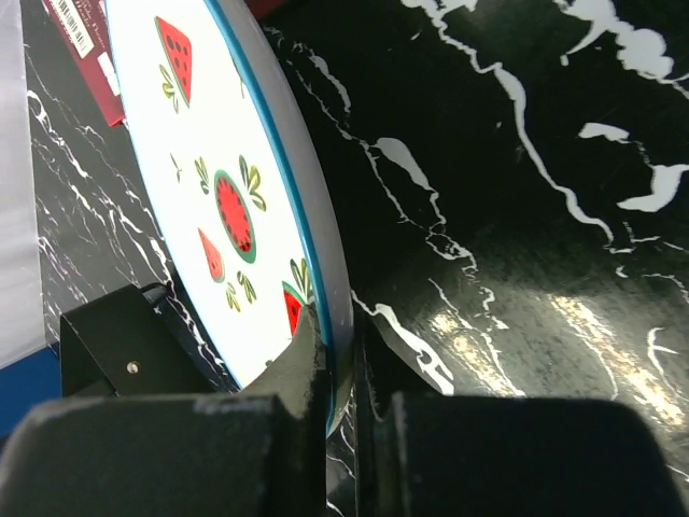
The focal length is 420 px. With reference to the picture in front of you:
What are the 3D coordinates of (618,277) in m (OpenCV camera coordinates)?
(0.080, 0.004, 0.124)

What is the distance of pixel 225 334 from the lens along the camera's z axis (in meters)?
0.241

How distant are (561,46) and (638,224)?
5.3 centimetres

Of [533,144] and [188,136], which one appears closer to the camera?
[533,144]

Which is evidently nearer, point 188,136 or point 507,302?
point 507,302

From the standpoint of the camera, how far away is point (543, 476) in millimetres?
30

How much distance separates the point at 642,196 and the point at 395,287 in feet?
0.308

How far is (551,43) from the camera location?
11.1cm

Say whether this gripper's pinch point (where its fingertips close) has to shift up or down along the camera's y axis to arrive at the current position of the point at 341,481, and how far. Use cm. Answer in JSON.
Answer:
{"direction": "down", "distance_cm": 12.5}

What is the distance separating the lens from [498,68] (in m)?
0.122

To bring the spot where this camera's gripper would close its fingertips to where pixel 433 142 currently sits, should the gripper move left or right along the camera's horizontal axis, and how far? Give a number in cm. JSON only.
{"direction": "right", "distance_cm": 3.1}

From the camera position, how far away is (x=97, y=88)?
25.6 cm

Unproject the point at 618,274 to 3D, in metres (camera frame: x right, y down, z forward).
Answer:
(0.080, 0.003, 0.124)

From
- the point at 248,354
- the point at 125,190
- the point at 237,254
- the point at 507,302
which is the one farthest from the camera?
the point at 125,190

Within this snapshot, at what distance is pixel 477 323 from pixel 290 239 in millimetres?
78

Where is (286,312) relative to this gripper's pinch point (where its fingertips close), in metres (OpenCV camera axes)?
(-0.025, 0.002, 0.031)

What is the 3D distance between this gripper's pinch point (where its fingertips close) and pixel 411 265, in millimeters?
39

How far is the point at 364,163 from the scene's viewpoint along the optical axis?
0.164 m

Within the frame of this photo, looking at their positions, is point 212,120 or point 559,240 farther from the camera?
point 212,120

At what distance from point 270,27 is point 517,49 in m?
0.098

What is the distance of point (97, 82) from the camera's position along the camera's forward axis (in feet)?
0.828

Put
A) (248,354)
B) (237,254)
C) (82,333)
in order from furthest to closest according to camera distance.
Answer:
(82,333), (248,354), (237,254)

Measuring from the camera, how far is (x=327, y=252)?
105mm

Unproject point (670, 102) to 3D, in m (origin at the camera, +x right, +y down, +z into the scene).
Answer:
(0.078, -0.039, 0.101)

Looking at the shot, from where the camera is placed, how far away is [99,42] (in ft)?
0.764

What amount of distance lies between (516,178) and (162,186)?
0.191m
